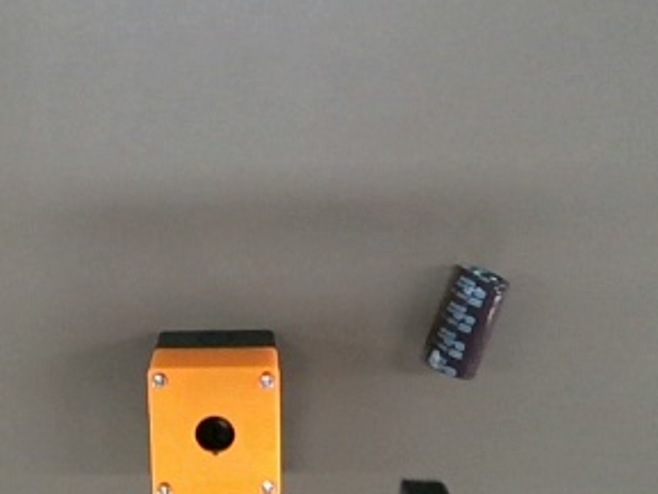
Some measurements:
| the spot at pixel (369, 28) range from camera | 0.506 meters |
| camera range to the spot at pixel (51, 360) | 0.536 meters |
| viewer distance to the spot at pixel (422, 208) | 0.535 meters |
